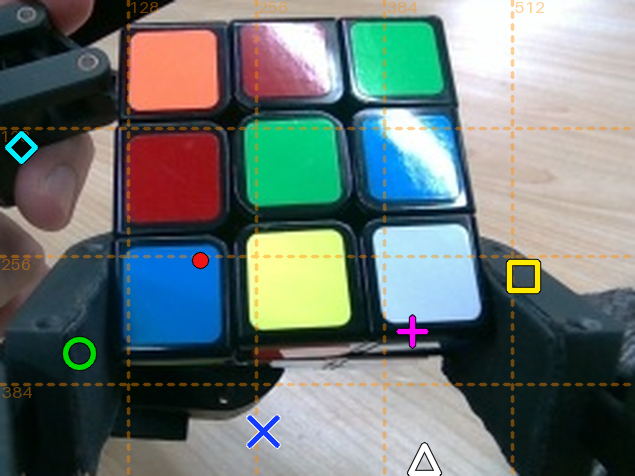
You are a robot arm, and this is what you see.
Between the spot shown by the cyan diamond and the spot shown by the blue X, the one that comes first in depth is the spot shown by the cyan diamond.
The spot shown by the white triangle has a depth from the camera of 0.19 m.
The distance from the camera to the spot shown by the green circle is 0.06 m.
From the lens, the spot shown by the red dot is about 0.08 m away.
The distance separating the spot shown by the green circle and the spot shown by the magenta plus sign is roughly 0.04 m.
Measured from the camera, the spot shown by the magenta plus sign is 0.08 m away.
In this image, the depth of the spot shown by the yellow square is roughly 0.08 m.
